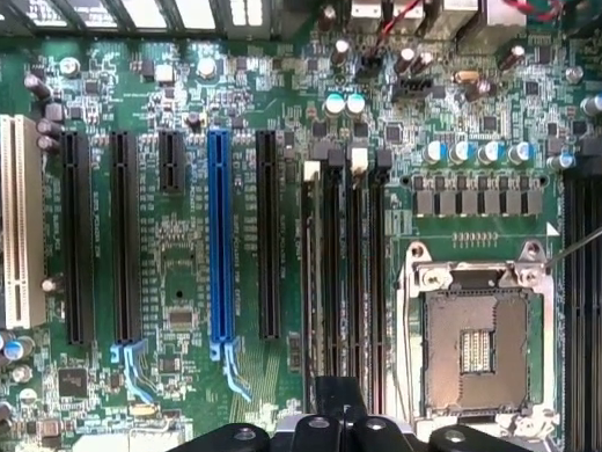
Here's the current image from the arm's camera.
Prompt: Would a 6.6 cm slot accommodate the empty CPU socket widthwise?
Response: yes

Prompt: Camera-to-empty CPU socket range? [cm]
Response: 21.1

